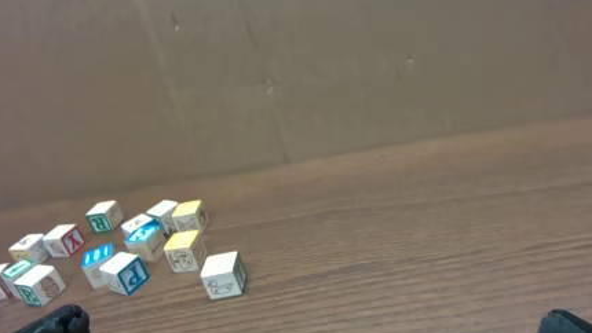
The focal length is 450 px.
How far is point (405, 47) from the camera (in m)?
0.57
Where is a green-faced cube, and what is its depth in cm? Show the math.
Position in the image: (105, 216)
Opposite edges: (90, 224), (120, 209)
Size in pixels = sqrt((120 - 90)^2 + (224 - 209)^2) = 34 px
Real size: about 4.2 cm
Distance = focal length * real size / size in pixels = 450 * 4.2 / 34 = 55.6 cm
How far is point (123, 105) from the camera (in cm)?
66.2
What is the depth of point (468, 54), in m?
0.57
